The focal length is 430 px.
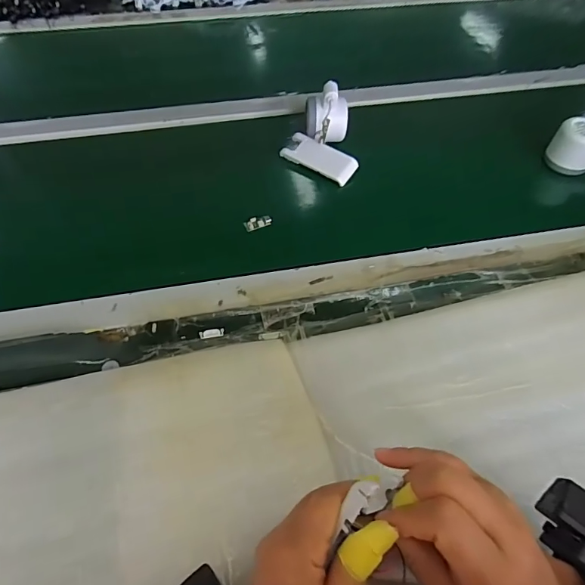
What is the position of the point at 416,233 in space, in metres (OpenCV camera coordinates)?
(0.207, -0.098, 0.733)

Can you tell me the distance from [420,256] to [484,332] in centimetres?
11.3

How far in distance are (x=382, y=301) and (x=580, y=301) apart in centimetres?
19.4

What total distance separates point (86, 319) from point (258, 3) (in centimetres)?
77.3

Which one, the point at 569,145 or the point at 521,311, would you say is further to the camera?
the point at 569,145

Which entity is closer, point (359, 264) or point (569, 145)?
point (359, 264)

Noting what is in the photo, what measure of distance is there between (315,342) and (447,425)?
139mm

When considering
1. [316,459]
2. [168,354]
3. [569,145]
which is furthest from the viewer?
[569,145]

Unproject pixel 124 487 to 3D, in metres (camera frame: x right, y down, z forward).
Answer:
(-0.132, 0.153, 0.326)

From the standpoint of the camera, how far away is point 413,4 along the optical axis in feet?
3.00

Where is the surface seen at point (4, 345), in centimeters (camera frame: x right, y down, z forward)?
(-27.0, 5.0, 38.8)

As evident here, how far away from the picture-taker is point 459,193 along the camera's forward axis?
67.1cm

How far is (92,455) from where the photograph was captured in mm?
341

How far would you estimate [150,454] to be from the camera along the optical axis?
0.34 meters

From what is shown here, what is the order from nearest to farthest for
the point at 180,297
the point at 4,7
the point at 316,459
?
the point at 316,459 < the point at 180,297 < the point at 4,7

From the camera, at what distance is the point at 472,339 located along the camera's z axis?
418mm

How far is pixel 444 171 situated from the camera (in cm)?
68.0

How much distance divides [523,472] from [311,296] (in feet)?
0.80

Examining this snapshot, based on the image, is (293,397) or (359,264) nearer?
(293,397)

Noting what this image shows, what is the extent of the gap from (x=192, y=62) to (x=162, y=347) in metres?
0.74

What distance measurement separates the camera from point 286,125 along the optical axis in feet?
2.19

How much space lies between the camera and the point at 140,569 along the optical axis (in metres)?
0.29

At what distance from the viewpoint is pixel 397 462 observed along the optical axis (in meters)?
0.28
